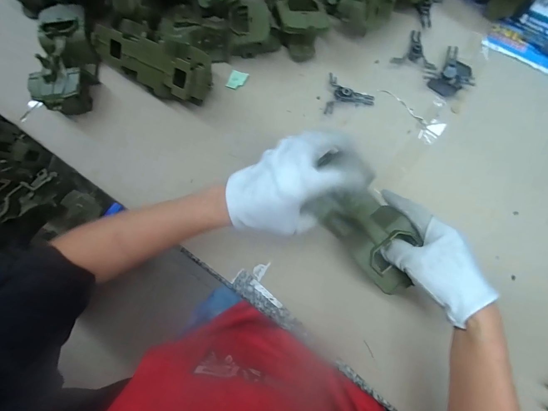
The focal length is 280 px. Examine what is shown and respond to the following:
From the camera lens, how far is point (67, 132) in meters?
0.440

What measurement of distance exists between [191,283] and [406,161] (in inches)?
33.32

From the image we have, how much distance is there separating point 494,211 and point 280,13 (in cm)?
43.0

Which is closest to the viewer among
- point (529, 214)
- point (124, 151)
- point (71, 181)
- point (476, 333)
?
point (476, 333)

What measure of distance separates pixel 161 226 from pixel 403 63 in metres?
0.451

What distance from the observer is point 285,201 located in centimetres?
28.8

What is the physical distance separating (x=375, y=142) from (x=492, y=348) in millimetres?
296

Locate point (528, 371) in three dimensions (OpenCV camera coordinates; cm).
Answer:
(32.9, 21.4, 36.6)

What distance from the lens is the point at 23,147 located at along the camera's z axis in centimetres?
62.7

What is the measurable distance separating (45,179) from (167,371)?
590 millimetres

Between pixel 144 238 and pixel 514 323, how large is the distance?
0.485 meters

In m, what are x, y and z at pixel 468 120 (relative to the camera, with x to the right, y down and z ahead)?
(0.304, -0.133, 0.442)

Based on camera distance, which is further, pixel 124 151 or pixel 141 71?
pixel 124 151

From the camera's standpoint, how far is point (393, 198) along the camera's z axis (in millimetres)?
328

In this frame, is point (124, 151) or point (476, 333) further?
point (124, 151)

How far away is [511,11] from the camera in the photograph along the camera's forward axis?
17.94 inches

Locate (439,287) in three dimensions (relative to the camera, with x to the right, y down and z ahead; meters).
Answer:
(0.160, 0.079, 0.273)

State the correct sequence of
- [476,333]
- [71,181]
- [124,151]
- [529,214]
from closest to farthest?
[476,333] → [529,214] → [124,151] → [71,181]

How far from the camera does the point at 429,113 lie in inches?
17.61

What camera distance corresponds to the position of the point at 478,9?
1.616 ft

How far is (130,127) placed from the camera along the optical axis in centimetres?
47.9

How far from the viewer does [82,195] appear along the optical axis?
619 millimetres

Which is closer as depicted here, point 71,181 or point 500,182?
point 500,182
